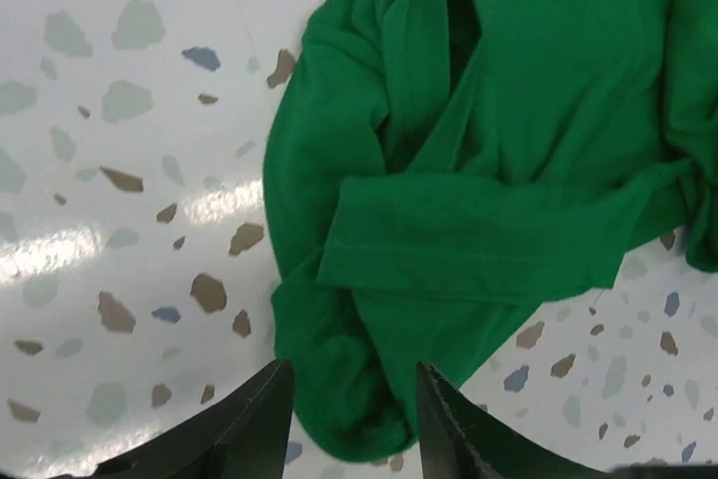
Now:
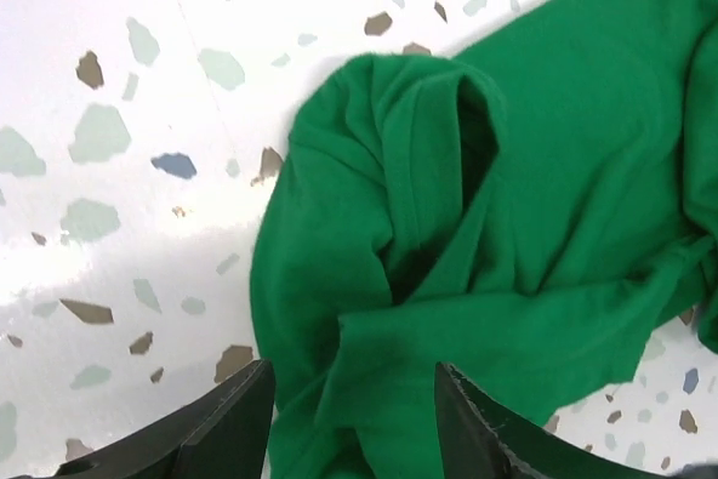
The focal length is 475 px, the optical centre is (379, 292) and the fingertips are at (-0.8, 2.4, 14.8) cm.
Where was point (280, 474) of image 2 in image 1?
[283, 330]
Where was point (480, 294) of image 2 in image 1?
[466, 174]
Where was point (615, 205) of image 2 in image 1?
[597, 122]
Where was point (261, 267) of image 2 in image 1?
[274, 151]
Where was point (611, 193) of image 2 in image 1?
[594, 110]
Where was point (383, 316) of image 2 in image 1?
[377, 182]
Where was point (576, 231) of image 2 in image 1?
[561, 141]
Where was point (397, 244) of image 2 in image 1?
[392, 122]
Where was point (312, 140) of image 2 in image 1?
[322, 35]
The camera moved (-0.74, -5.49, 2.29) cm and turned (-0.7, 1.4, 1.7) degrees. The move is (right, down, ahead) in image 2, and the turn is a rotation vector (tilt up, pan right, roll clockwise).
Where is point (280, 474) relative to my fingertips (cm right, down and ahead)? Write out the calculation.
In image 1: (283, 330)
Lens distortion: small
Corrected for the turn = (283, 330) rotated by (0.7, -1.4, -1.7) degrees = (272, 327)
Shift in y = 327 - 474 = -147 px
Pixels from centre = 327 - 292 = 35 px
Depth = (focal length * move down - pixels from centre * move ahead) / shift = (475 * (-5.49) - 35 * 2.29) / (-147) = (-2607.75 - 80.15) / (-147) = -2687.9 / (-147) = 18.3 cm
Right of the camera = (x - centre x) * depth / focal length = (280 - 379) * 18.3 / 475 = -3.8 cm
Down from the camera = (y - centre y) * depth / focal length = (474 - 292) * 18.3 / 475 = 7.0 cm
Offset = (right, down, depth) - fingertips = (-3.8, 7.0, 18.3) - (-0.8, 2.4, 14.8) = (-3.0, 4.6, 3.5) cm
Between the fingers? no
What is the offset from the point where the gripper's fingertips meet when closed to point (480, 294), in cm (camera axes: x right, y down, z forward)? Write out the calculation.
In image 1: (466, 174)
Lens distortion: small
Corrected for the turn = (466, 174) rotated by (0.7, -1.4, -1.7) degrees = (451, 166)
Shift in y = 166 - 294 = -128 px
Pixels from centre = 166 - 292 = -126 px
Depth = (focal length * move down - pixels from centre * move ahead) / shift = (475 * (-5.49) - (-126) * 2.29) / (-128) = (-2607.75 - (-288.54)) / (-128) = -2319.21 / (-128) = 18.1 cm
Right of the camera = (x - centre x) * depth / focal length = (480 - 379) * 18.1 / 475 = 3.8 cm
Down from the camera = (y - centre y) * depth / focal length = (294 - 292) * 18.1 / 475 = 0.1 cm
Offset = (right, down, depth) - fingertips = (3.8, 0.1, 18.1) - (-0.8, 2.4, 14.8) = (4.6, -2.3, 3.3) cm
Between the fingers? no
